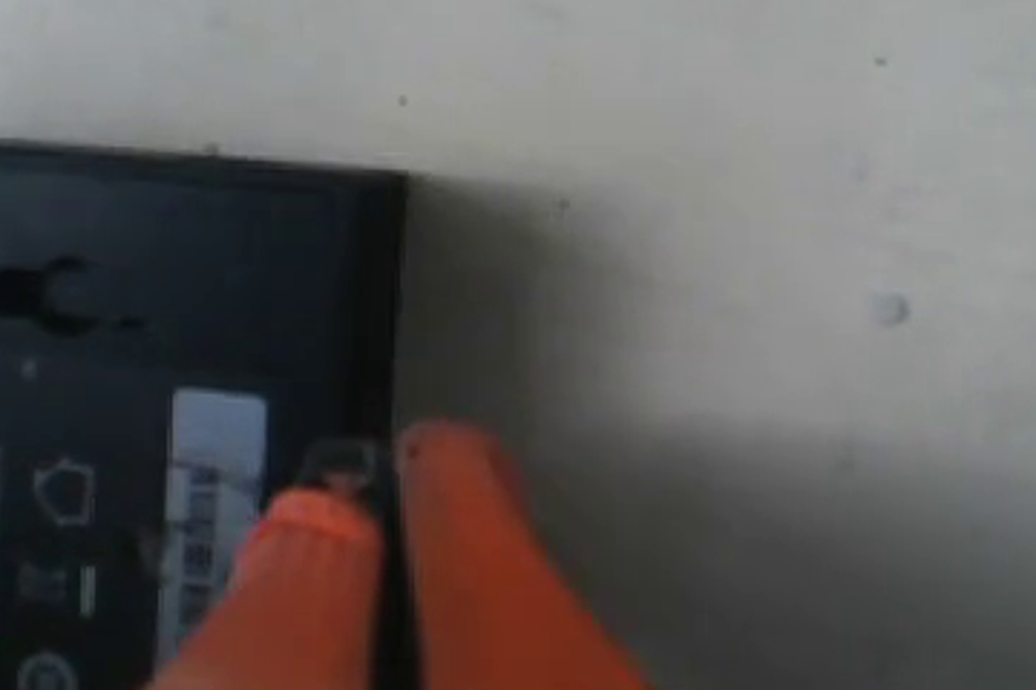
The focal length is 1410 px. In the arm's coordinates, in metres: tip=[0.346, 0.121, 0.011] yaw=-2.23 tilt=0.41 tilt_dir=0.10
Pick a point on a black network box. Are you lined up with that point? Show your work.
Black network box: pixel (93, 349)
Spot straight below the gripper: (474, 449)
Error right in the picture ≈ -0.028 m
Error up in the picture ≈ 0.014 m
Picture right, in the arm's axes = (cos(yaw), sin(yaw)) = (cos(-2.23), sin(-2.23)) = (-0.612, -0.790)
Picture up, in the arm's axes = (-sin(yaw), cos(yaw)) = (0.790, -0.612)
Move = error right × picture right + error up × picture up = -0.028 × (-0.612, -0.790) + 0.014 × (0.790, -0.612) = (0.028, 0.014) m
Goal = tip + move = (0.346, 0.121) + (0.028, 0.014) = (0.374, 0.135) m
Distance to move = √(0.028² + 0.014²) = 0.031 m
Lined up (within 0.02 m)? 0.031 ≥ 0.02, so no
